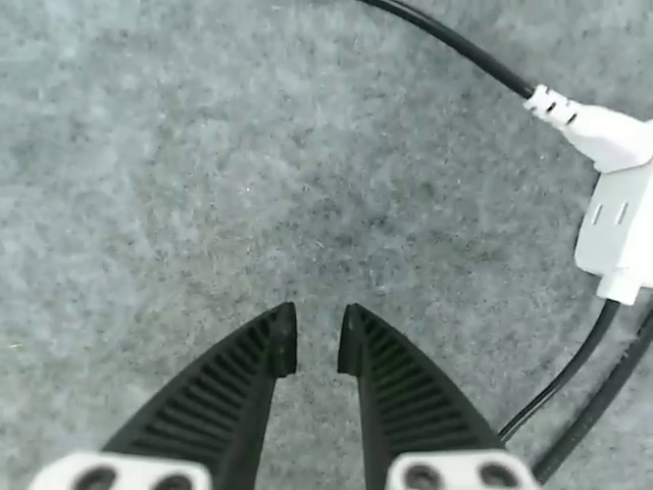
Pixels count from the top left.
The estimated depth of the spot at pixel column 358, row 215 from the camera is 157 mm.
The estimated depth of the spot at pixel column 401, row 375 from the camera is 102 mm.
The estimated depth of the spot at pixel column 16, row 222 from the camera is 146 mm.
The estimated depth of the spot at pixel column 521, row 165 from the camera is 162 mm.
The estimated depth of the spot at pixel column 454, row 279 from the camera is 161 mm.
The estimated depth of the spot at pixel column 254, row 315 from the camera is 155 mm.
